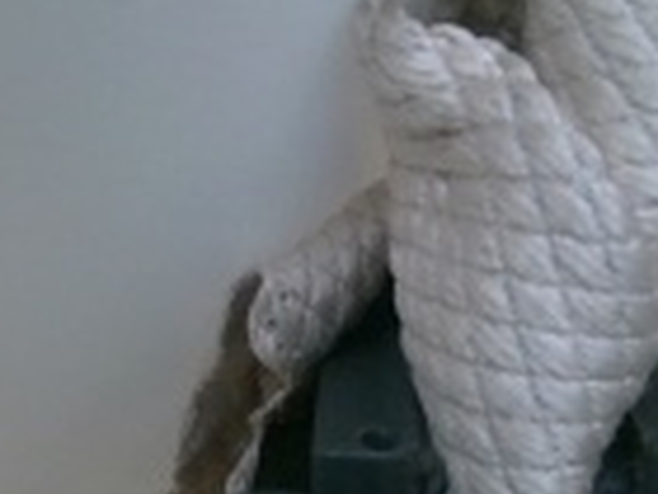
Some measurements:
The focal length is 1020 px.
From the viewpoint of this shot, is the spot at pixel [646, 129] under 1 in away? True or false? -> false
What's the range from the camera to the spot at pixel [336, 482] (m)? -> 0.075 m
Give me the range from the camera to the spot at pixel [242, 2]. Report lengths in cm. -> 7.4 cm
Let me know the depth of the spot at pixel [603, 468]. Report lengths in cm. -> 8.0 cm
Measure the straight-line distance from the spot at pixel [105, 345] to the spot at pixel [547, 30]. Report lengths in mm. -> 46 mm
